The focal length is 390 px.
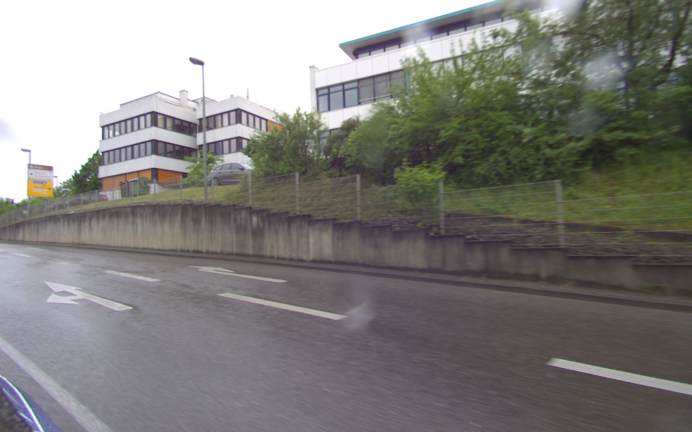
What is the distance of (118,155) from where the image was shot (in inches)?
1847

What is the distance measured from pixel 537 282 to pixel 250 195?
11262mm

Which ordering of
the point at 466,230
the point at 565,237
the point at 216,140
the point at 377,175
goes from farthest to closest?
the point at 216,140 > the point at 377,175 > the point at 466,230 > the point at 565,237

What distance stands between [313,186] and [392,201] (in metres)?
3.93

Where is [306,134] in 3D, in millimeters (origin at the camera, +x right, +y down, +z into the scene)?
(-1695, -3378, 16613)

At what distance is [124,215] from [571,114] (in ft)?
67.4

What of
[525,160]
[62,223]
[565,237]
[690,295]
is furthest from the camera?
[62,223]

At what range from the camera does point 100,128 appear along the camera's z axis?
1938 inches

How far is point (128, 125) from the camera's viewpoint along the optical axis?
47.1 meters

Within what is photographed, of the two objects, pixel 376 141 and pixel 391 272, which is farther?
pixel 376 141

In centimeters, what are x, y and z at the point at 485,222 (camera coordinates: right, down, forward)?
(328, 14, 930)

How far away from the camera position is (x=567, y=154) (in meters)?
9.94

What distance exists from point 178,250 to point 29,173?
2624 cm

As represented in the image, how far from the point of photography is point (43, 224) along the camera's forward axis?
97.1ft

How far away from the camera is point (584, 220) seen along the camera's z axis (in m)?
8.35

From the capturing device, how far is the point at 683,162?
9150mm

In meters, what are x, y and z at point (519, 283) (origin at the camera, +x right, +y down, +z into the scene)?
(3.43, 1.30, 7.84)

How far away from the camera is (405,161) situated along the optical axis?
12.1m

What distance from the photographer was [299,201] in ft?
44.2

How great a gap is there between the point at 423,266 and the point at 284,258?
5.04 metres

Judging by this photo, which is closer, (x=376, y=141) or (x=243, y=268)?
(x=243, y=268)

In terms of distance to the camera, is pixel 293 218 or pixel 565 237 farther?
pixel 293 218

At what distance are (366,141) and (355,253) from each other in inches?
167
